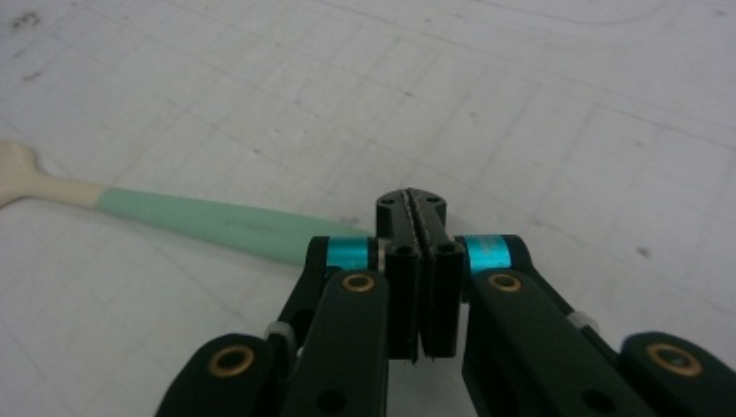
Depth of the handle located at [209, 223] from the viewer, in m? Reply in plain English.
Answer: The handle located at [209, 223] lies at roughly 0.129 m from the camera.
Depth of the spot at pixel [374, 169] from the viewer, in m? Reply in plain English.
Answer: The spot at pixel [374, 169] lies at roughly 0.127 m from the camera.
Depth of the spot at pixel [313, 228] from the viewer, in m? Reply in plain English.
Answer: The spot at pixel [313, 228] lies at roughly 0.121 m from the camera.
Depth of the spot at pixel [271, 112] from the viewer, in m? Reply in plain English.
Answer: The spot at pixel [271, 112] lies at roughly 0.148 m from the camera.
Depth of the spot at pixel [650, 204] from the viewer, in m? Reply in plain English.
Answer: The spot at pixel [650, 204] lies at roughly 0.106 m from the camera.
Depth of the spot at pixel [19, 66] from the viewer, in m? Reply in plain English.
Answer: The spot at pixel [19, 66] lies at roughly 0.194 m from the camera.
